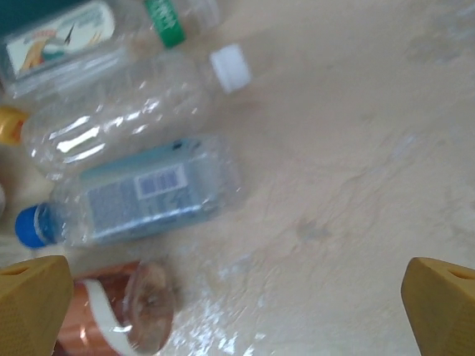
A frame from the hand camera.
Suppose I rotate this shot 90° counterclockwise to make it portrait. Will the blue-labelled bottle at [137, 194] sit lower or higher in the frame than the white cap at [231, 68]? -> lower
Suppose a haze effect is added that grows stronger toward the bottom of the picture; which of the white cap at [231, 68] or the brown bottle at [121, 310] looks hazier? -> the brown bottle
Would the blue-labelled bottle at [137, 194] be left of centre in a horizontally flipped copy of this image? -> no
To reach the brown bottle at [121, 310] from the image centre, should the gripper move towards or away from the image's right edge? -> away from
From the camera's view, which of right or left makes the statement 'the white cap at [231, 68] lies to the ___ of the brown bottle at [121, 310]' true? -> right
